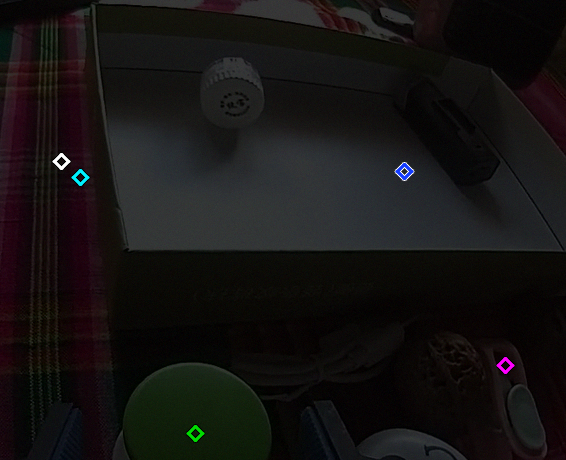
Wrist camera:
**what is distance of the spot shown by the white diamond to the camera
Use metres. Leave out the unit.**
0.186

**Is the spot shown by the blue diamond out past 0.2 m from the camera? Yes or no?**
yes

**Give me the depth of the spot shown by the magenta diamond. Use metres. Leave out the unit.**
0.172

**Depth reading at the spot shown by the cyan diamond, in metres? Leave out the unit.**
0.183

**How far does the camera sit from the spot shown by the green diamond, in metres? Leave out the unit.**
0.106

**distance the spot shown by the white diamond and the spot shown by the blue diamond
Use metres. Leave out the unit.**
0.158

